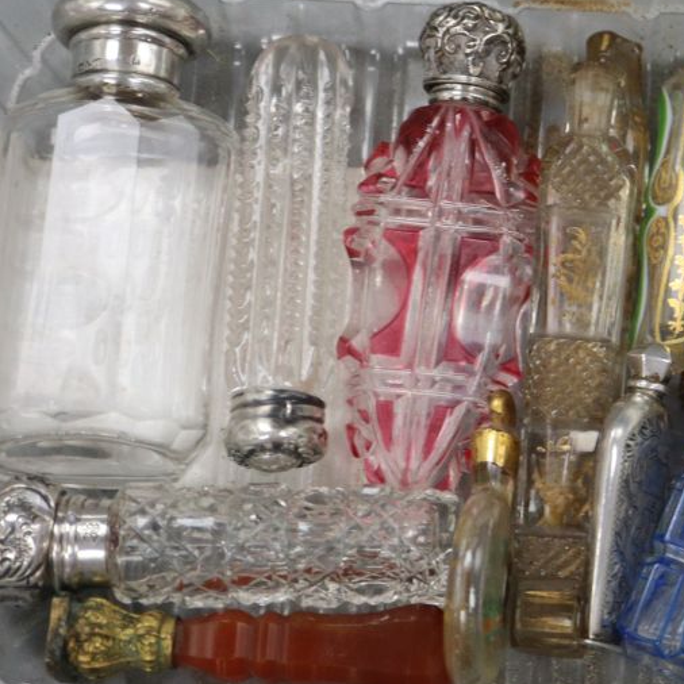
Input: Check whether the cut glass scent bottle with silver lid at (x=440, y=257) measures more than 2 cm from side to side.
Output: Yes
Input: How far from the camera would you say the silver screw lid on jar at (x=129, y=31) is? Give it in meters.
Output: 0.448
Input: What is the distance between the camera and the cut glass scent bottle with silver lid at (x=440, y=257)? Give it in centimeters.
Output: 45.9
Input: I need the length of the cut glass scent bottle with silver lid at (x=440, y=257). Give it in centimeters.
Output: 10.9
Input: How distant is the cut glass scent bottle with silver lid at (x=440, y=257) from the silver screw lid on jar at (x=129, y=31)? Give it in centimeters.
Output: 8.4
